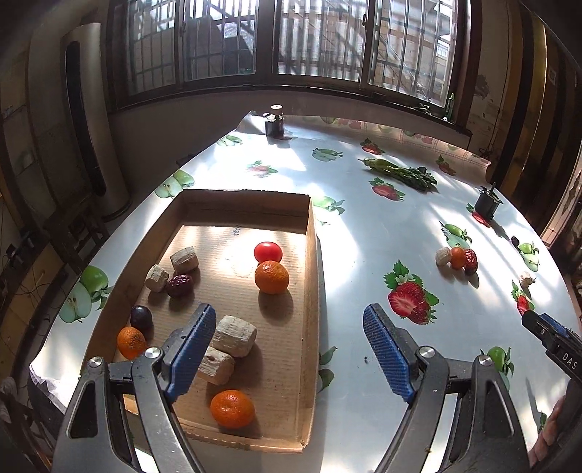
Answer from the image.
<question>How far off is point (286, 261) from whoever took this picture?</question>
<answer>Approximately 27.2 centimetres.</answer>
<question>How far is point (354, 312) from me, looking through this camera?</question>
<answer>I'd say 22.6 centimetres.</answer>
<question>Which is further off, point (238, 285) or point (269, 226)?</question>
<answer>Looks like point (269, 226).</answer>
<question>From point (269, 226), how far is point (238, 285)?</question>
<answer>Estimated: 10.5 centimetres.</answer>
